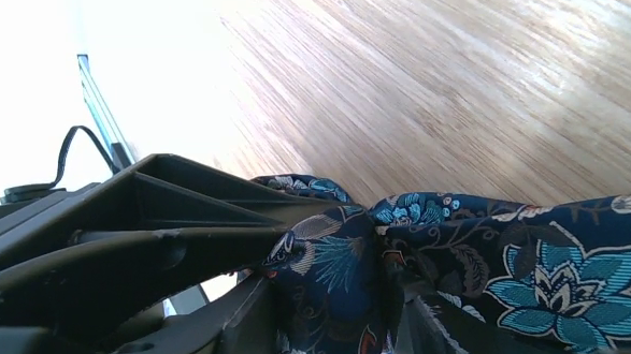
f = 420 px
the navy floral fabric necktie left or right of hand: right
